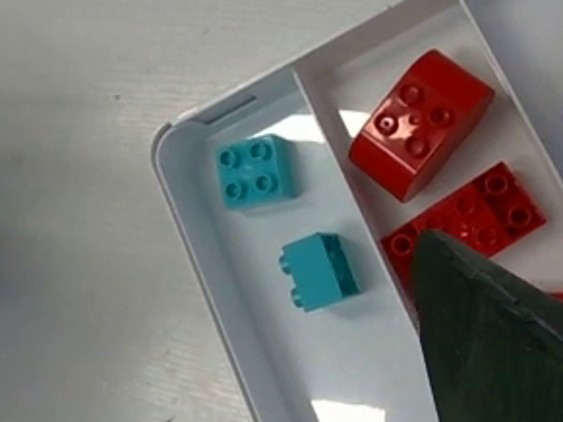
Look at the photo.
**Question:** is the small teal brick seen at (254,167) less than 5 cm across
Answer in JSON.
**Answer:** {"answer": true}

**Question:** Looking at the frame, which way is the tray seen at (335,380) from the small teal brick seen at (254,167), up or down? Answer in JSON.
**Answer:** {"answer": "down"}

